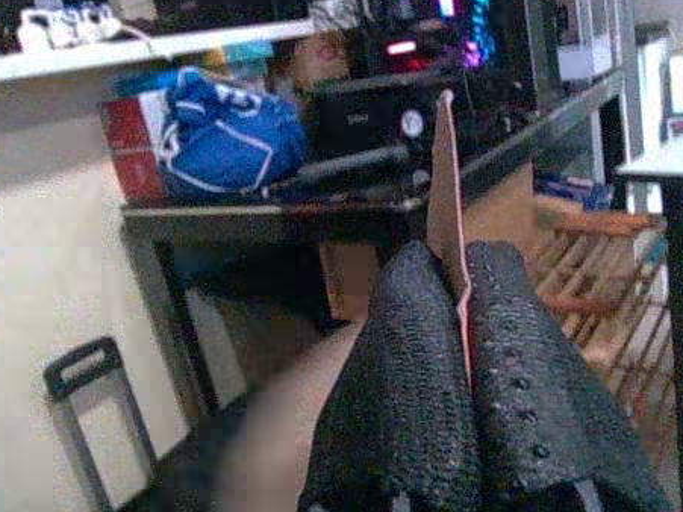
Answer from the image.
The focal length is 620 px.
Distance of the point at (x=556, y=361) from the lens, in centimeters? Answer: The distance between the lens and the point at (x=556, y=361) is 6.3 centimeters.
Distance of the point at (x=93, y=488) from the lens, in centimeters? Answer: The distance between the lens and the point at (x=93, y=488) is 118.1 centimeters.
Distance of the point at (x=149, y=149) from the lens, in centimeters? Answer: The distance between the lens and the point at (x=149, y=149) is 113.4 centimeters.
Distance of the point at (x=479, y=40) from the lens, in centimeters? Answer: The distance between the lens and the point at (x=479, y=40) is 123.9 centimeters.
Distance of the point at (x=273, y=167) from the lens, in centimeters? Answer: The distance between the lens and the point at (x=273, y=167) is 107.5 centimeters.
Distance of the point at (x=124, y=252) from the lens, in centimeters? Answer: The distance between the lens and the point at (x=124, y=252) is 124.2 centimeters.
